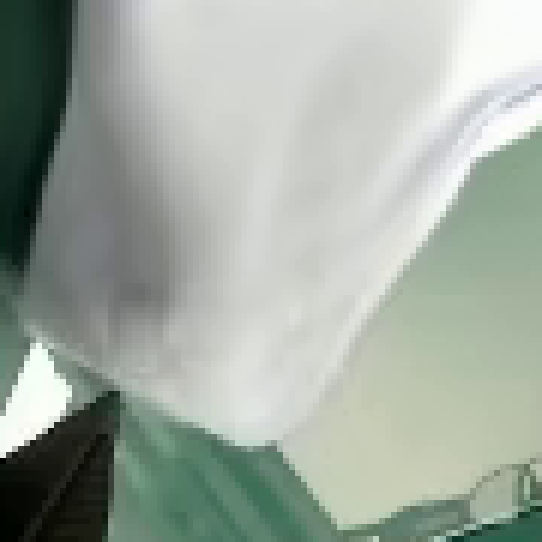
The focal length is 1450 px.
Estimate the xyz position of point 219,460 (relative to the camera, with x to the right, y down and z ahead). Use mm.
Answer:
(-9, 34, 266)

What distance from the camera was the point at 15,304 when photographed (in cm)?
19.8

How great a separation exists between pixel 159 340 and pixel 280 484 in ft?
0.241

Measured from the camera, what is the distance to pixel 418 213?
9.41 inches

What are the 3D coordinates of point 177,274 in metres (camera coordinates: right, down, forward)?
(-0.014, 0.000, 0.214)

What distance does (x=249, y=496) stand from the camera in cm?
28.3

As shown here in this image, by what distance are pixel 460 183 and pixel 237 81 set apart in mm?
67

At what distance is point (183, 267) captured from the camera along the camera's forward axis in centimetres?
21.3

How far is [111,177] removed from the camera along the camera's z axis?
0.190 m

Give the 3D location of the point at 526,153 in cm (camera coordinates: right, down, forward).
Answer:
(4.5, -2.1, 25.4)

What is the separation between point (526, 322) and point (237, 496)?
0.237 ft

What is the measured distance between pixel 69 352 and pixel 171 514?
0.218 ft

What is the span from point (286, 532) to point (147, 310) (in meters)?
0.103

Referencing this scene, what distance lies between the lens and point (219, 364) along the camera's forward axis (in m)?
0.237

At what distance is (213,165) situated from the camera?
0.655ft

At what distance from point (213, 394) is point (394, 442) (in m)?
0.073

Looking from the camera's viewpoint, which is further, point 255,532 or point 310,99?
point 255,532

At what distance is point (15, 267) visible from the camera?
0.193 metres

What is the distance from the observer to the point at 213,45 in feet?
0.597
